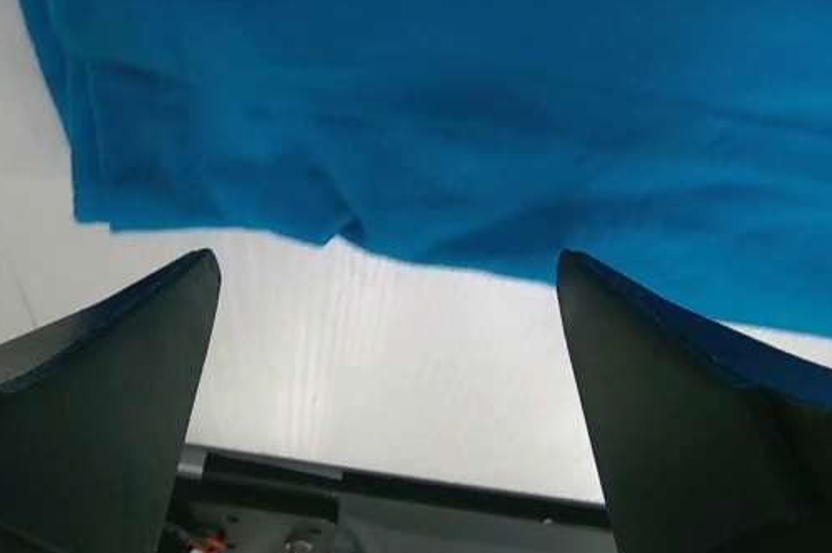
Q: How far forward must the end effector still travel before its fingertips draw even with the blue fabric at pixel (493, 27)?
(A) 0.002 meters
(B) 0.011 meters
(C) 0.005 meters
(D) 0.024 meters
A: D
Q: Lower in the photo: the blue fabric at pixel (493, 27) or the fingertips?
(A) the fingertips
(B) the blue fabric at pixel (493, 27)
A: A
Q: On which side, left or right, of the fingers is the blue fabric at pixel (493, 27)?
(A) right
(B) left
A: A
